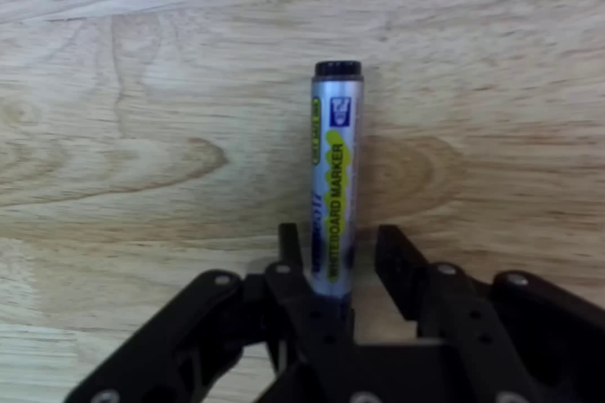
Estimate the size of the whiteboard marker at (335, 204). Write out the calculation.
True span ≈ 8.9 cm
Edge pixels: (334, 297), (337, 61)
Apparent span = sqrt((337 - 334)^2 + (297 - 61)^2) = 236 px
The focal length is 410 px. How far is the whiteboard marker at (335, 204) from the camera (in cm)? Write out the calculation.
Depth = focal length * true span / apparent span = 410 * 8.9 / 236 = 15.5 cm
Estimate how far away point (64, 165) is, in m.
0.196
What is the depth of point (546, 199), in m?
0.156
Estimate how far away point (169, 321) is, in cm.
10.1
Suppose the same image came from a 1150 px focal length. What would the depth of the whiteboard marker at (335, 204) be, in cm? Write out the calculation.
Depth = focal length * true span / apparent span = 1150 * 8.9 / 236 = 43.4 cm
